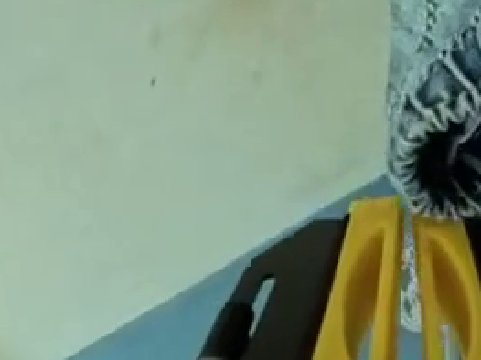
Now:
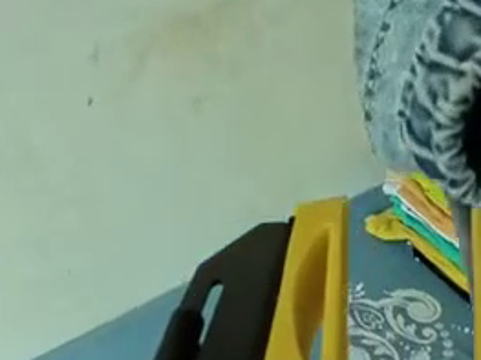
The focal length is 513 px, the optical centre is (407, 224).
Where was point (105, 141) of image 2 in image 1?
[169, 120]
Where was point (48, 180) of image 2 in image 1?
[116, 161]
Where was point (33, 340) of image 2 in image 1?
[108, 317]
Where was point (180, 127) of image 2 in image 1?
[241, 101]
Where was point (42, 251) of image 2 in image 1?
[114, 230]
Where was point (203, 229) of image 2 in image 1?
[264, 203]
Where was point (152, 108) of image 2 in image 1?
[213, 85]
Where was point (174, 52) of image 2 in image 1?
[231, 28]
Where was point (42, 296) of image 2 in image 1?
[116, 274]
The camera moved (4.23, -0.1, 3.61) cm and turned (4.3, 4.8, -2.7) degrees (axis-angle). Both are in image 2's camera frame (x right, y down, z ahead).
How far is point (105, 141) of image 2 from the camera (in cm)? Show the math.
In image 1: (169, 120)
Lens distortion: too large to triangulate
Estimated depth ≈ 92.7 cm
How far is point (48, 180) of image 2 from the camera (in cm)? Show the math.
In image 1: (116, 161)
Lens distortion: too large to triangulate
Estimated depth ≈ 87.4 cm
